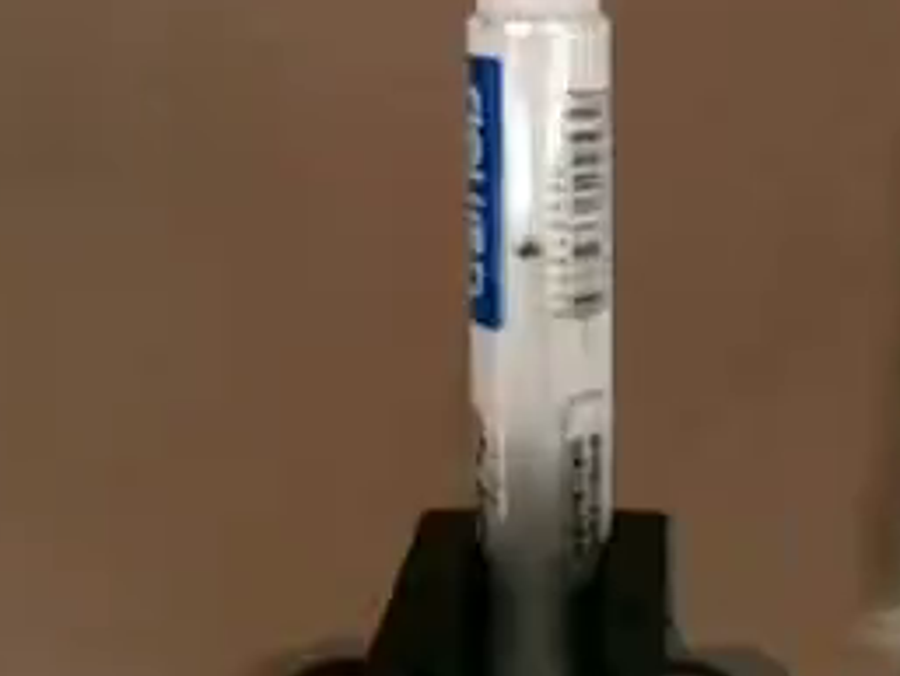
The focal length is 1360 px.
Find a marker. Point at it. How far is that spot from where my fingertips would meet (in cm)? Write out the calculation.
Where the fingertips would meet: pixel (550, 582), depth ≈ 15.6 cm
Marker: pixel (541, 166), depth ≈ 13.1 cm
Forward = object depth − fingertip depth = 13.1 − 15.6 = -2.5 cm
Right of the fingertips ≈ 0.0 cm
Down from the fingertips ≈ -4.8 cm
Distance = √(forward² + right² + down²) = √((-2.5)² + 0.0² + (-4.8)²) = 5.4 cm
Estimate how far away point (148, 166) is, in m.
0.363
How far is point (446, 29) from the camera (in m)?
0.346
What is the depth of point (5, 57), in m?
0.353
